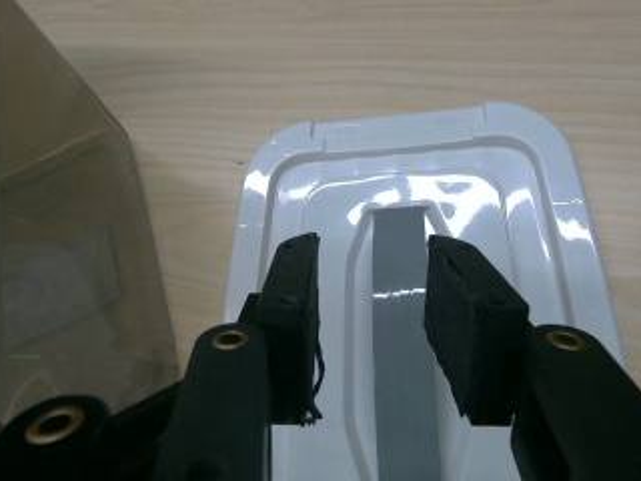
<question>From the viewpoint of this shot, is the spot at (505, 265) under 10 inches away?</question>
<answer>yes</answer>
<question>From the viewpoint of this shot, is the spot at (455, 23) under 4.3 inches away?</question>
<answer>no</answer>
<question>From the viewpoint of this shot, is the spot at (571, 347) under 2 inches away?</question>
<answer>no</answer>
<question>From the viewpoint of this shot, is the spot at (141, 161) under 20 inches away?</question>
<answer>yes</answer>
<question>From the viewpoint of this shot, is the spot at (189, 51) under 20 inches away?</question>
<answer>yes</answer>
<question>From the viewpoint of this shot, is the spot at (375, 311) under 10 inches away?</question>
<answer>yes</answer>
